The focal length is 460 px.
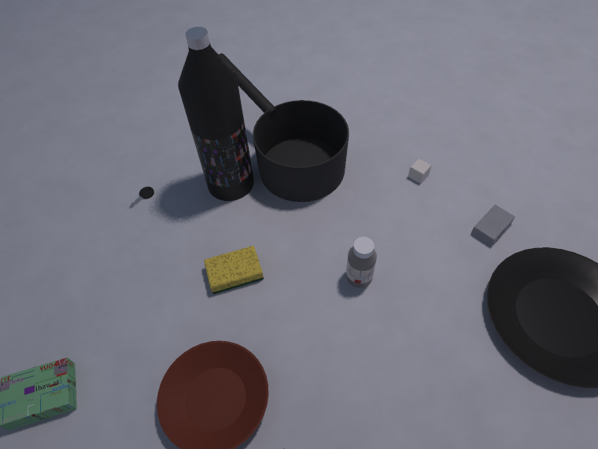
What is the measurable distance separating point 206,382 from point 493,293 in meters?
0.45

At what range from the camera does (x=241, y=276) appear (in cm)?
73.7

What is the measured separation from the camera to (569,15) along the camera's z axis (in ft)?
3.83

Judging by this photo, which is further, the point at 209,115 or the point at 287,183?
the point at 287,183

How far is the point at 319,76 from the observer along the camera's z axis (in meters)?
1.06

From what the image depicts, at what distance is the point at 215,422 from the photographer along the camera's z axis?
2.067 ft

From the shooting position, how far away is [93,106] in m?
1.02

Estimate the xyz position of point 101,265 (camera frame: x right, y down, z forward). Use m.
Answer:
(-0.335, 0.069, 0.786)

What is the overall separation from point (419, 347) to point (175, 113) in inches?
27.19

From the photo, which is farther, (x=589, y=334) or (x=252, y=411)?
(x=589, y=334)

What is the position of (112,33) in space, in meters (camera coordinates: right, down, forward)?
(-0.477, -0.487, 1.186)

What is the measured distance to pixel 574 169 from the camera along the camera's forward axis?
87.6cm

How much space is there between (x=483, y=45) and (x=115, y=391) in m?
1.06

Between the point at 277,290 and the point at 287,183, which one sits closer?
the point at 277,290

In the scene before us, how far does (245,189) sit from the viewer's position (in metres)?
0.85

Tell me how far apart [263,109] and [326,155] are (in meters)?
0.15

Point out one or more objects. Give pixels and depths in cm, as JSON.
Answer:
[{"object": "key", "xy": [143, 195], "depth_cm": 86.6}, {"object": "pot", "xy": [297, 145], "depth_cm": 92.9}, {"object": "bottle", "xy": [361, 262], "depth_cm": 69.0}, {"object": "box", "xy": [37, 394], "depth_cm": 63.6}]

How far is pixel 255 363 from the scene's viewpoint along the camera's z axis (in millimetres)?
658
